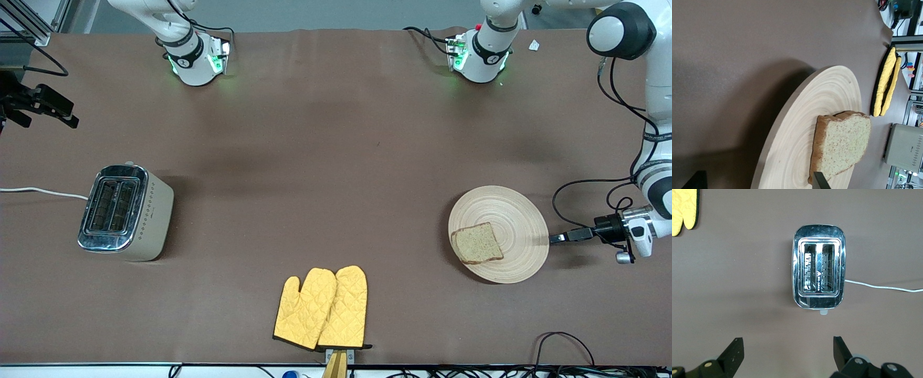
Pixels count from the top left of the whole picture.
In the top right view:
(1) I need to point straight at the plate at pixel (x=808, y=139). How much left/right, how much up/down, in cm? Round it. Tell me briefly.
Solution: Shift it 7 cm right and 1 cm up.
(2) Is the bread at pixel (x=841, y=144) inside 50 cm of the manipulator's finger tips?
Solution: Yes.
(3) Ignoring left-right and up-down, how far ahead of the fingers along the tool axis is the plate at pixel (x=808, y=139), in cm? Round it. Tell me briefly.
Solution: 12 cm in the pointing direction.
